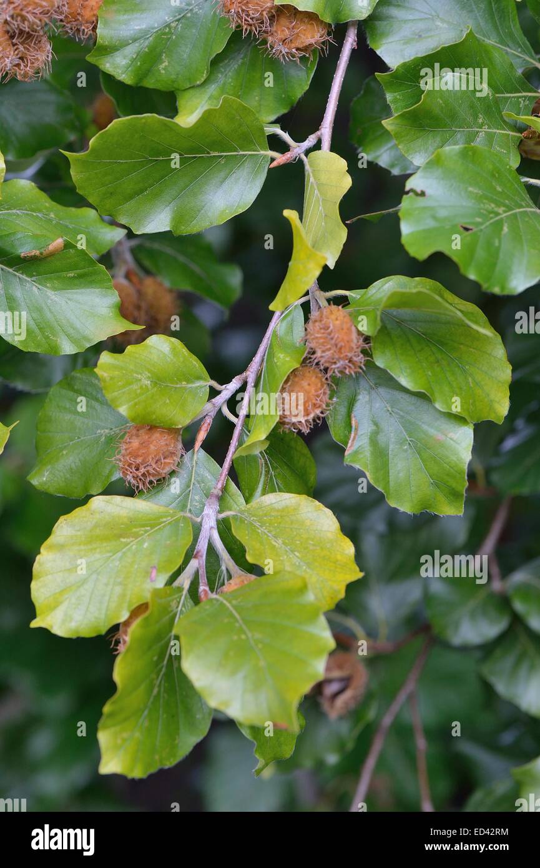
distance camera to the yellowing leaf @ 151,697 - 38.9cm.
the twig @ 226,467 depth from viewpoint - 43.1cm.
the green leaf @ 175,168 distance from lens - 44.3cm.
est. distance the green leaf @ 175,168 to the twig @ 226,467 - 11.2cm.
the beech tree branch @ 261,351 range from camera - 43.9cm.
pixel 422,213 depth value - 39.0cm.
distance from camera to pixel 191,376 - 43.9cm.
